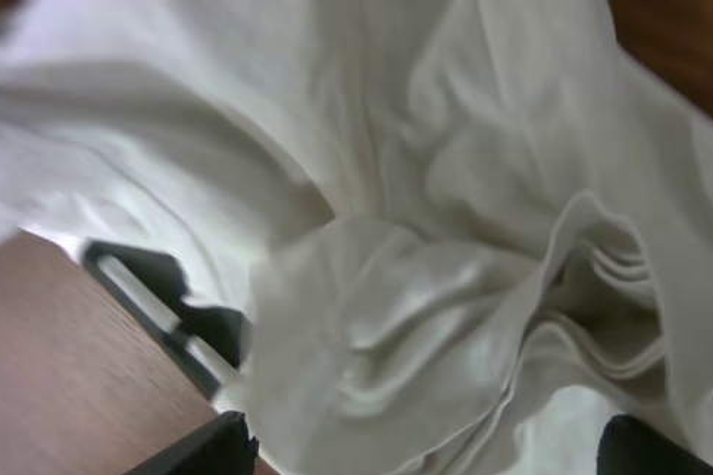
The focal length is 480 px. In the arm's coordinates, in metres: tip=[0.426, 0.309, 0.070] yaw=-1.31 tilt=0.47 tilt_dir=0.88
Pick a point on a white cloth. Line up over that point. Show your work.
White cloth: pixel (515, 258)
Spot straight below the gripper: (456, 394)
Offset right in the picture: about 0.013 m
Offset up in the picture: about 0.035 m
Picture right, in the arm's axes = (cos(yaw), sin(yaw)) = (cos(-1.31), sin(-1.31)) = (0.258, -0.966)
Picture up, in the arm's axes = (-sin(yaw), cos(yaw)) = (0.966, 0.258)
Move = offset right * picture right + offset up * picture up = 0.013 * (0.258, -0.966) + 0.035 * (0.966, 0.258) = (0.037, -0.004) m
Target = tip + move = (0.426, 0.309) + (0.037, -0.004) = (0.463, 0.305) m
Length of the move = sqrt(0.037^2 + (-0.004)^2) = 0.037 m
Lined up before moving (within 0.02 m)? 0.037 >= 0.02, so no
